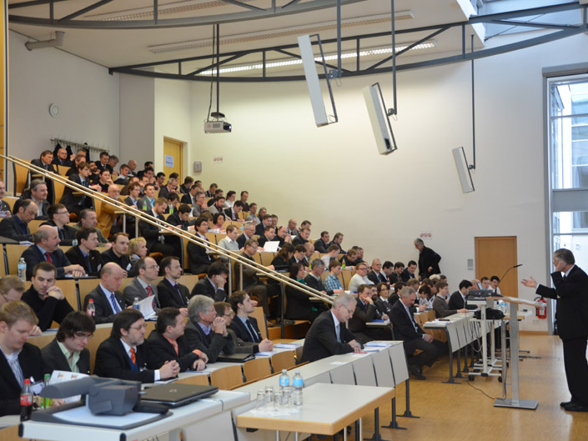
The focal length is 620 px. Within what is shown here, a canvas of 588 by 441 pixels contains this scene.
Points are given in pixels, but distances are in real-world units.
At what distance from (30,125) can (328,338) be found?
8754 mm

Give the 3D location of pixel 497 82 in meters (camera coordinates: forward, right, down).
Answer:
(13.30, 4.38, -2.98)

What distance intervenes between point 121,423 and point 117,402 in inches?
3.4

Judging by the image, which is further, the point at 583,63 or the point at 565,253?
the point at 583,63

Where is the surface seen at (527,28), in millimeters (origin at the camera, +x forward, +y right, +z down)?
(13123, 4964, -4078)

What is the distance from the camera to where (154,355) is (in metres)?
4.42

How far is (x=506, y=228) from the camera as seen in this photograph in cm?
1311

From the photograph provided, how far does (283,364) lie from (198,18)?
7.25m

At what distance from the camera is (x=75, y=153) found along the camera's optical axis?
1273 centimetres

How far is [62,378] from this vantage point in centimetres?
269

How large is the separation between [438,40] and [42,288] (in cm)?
1070

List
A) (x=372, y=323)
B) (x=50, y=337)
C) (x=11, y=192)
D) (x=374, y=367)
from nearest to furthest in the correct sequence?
(x=50, y=337), (x=374, y=367), (x=372, y=323), (x=11, y=192)

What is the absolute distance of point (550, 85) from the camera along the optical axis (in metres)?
13.1

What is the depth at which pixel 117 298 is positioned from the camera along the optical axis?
5.34 metres

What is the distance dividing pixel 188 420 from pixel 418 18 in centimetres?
1071

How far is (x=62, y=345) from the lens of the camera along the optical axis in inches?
149

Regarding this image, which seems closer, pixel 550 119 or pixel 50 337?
pixel 50 337

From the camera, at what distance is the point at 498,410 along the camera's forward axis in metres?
6.23

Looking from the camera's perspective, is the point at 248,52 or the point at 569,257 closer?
the point at 569,257

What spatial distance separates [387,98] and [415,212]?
9.07 feet

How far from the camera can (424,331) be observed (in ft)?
30.0

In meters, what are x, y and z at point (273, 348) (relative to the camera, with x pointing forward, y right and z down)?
(5.75, -0.19, 1.20)

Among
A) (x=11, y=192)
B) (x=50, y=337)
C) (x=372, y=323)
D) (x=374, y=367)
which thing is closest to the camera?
(x=50, y=337)
